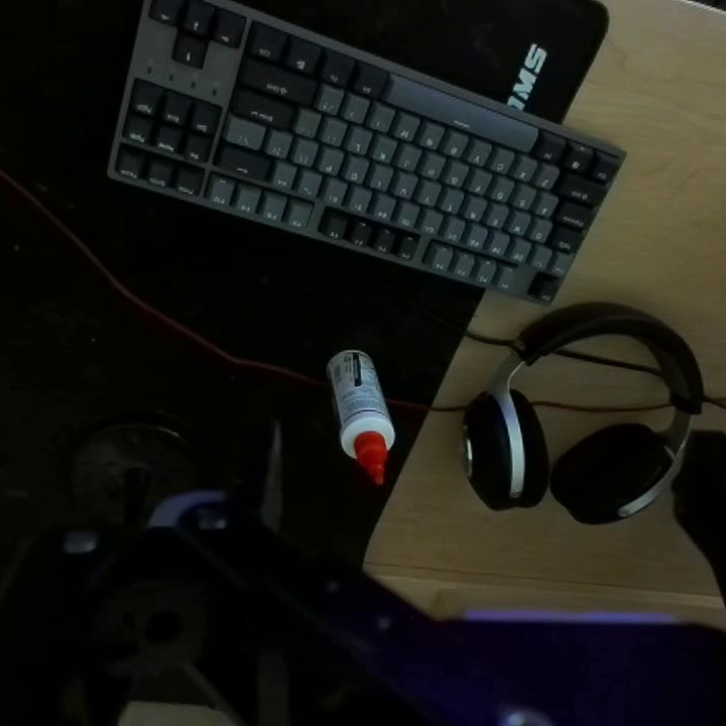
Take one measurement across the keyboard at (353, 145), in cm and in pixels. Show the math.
Physical span: about 34.8 cm
Edges: (128, 77), (593, 219)
Apparent span = sqrt((593 - 128)^2 + (219 - 77)^2) = 486 px
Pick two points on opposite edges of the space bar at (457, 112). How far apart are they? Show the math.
Physical span: about 11.2 cm
Edges: (390, 88), (534, 141)
Apparent span = sqrt((534 - 390)^2 + (141 - 88)^2) = 153 px
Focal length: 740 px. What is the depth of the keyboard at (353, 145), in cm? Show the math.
Depth = focal length * physical span / apparent span = 740 * 34.8 / 486 = 53.0 cm
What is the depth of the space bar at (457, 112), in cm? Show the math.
Depth = focal length * physical span / apparent span = 740 * 11.2 / 153 = 54.2 cm
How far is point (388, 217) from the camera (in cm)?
55.5
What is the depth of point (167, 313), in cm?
59.4
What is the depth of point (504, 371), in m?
0.64
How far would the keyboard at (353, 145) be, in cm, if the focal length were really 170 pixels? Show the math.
Depth = focal length * physical span / apparent span = 170 * 34.8 / 486 = 12.2 cm
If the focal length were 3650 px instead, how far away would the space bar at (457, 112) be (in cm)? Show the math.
Depth = focal length * physical span / apparent span = 3650 * 11.2 / 153 = 267.2 cm
